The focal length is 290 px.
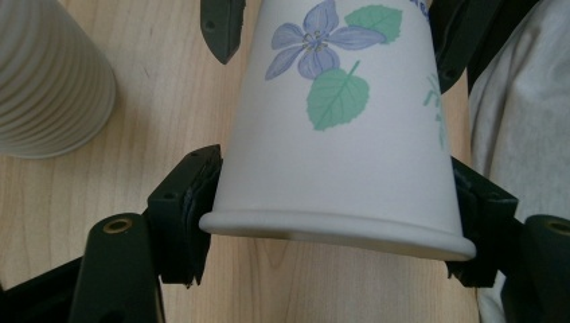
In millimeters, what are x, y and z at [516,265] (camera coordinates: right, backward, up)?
(52, -65, -23)

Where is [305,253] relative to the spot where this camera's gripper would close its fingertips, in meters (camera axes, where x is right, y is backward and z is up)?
(0.002, -0.049, -0.044)

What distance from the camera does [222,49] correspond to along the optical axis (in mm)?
97

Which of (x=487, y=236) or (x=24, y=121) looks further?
(x=24, y=121)

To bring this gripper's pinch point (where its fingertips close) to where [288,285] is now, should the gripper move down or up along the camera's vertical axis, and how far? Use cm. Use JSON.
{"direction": "down", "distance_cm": 6.0}

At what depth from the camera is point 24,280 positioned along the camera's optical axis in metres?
0.139

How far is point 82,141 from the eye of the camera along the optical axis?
150mm

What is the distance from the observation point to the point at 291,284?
15.8cm

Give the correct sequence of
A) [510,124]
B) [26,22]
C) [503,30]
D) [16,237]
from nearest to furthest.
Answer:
[26,22]
[16,237]
[510,124]
[503,30]

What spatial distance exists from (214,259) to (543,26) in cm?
24.1

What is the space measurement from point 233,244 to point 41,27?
121 mm

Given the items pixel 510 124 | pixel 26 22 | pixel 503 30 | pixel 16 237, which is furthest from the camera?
pixel 503 30

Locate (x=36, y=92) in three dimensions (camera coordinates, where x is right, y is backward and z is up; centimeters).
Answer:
(-9.2, -10.7, 2.6)

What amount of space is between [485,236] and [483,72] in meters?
0.185

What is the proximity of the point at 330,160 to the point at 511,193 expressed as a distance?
0.570ft

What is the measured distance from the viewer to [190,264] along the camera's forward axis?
0.239ft

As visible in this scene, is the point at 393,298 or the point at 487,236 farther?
the point at 393,298

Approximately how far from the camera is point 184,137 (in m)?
0.162

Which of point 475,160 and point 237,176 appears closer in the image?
point 237,176

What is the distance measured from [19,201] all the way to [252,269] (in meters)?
0.121

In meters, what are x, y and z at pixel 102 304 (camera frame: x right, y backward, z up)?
(-0.030, -0.048, -0.024)

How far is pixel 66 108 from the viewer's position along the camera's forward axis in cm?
12.5

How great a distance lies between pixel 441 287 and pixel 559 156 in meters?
0.100

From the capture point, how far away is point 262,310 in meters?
0.154

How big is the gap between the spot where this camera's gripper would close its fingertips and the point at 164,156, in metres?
0.088

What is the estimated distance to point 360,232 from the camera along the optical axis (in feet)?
0.176

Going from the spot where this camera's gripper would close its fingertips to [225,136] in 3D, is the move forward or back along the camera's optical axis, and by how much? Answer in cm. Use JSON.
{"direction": "forward", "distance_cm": 5.2}
